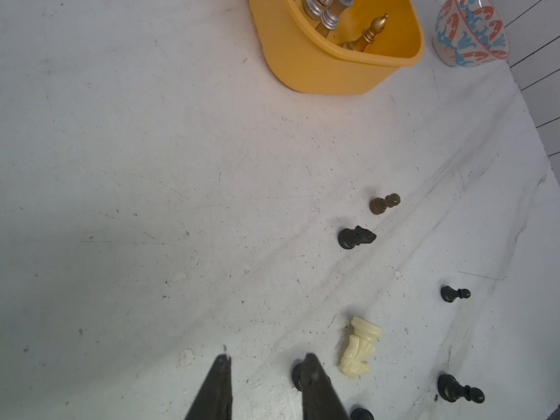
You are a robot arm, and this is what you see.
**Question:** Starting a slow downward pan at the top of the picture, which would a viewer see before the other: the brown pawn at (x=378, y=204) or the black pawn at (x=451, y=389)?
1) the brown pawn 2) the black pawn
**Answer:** 1)

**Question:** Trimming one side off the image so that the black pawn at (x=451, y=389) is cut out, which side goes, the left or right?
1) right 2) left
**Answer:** 1)

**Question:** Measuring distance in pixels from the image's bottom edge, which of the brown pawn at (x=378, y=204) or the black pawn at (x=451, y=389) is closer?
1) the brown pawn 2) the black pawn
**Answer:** 2)

